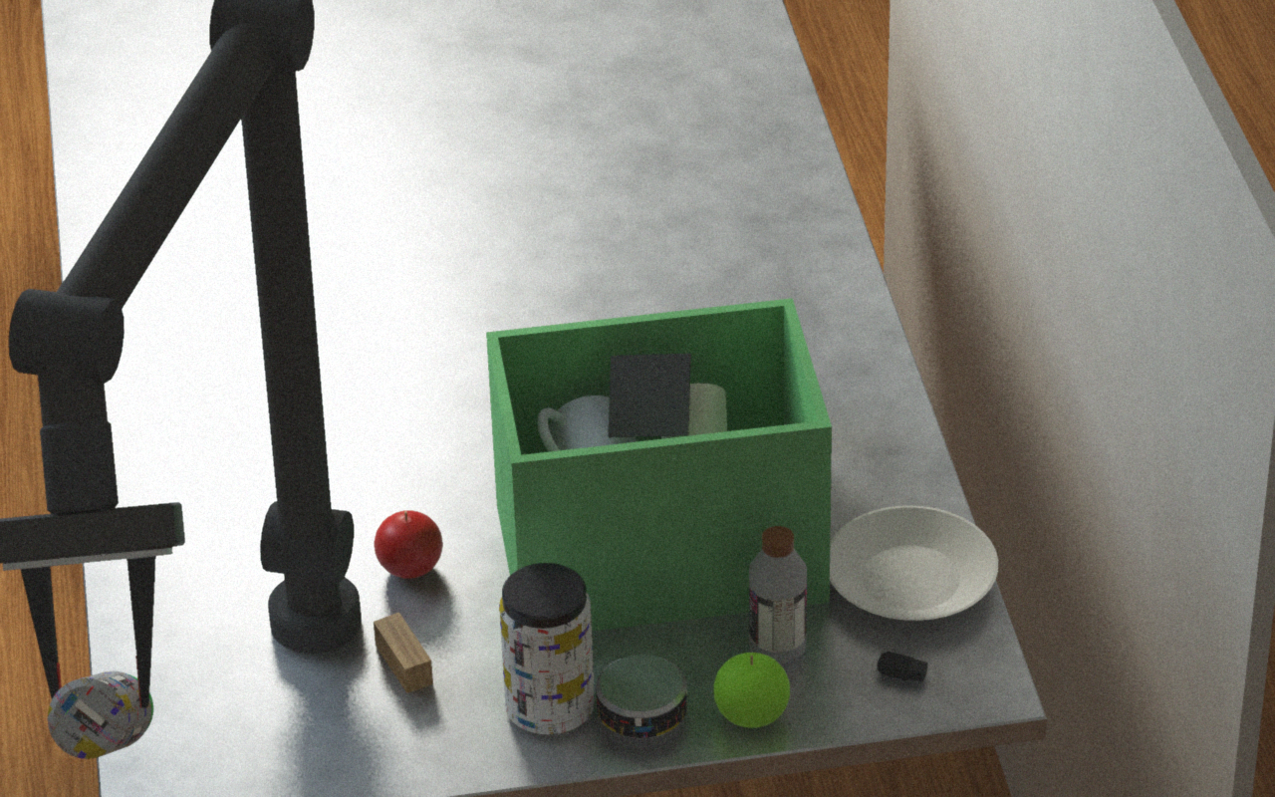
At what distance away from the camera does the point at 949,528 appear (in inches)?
141.23

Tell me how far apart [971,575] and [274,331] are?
2.424ft

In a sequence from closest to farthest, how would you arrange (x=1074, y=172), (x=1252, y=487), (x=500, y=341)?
(x=1252, y=487)
(x=500, y=341)
(x=1074, y=172)

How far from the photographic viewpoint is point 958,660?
3.46 m

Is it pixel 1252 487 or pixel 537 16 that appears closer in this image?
pixel 1252 487

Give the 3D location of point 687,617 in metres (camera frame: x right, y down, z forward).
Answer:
(0.048, 0.210, 3.516)

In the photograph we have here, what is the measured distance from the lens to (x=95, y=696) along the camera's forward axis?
2.86 meters

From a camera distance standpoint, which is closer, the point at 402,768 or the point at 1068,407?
the point at 402,768

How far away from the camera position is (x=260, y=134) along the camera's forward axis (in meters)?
3.15

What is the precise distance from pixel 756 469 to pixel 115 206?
0.73 m

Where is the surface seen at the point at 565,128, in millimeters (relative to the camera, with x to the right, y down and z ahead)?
(-82, -309, 4169)

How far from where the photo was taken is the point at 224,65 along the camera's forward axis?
3.06m

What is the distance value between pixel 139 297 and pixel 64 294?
1.03m

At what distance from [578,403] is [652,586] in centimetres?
19.3

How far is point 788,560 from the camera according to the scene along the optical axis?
340.5 cm

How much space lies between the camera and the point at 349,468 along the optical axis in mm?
3706

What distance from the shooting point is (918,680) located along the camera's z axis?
135.48 inches
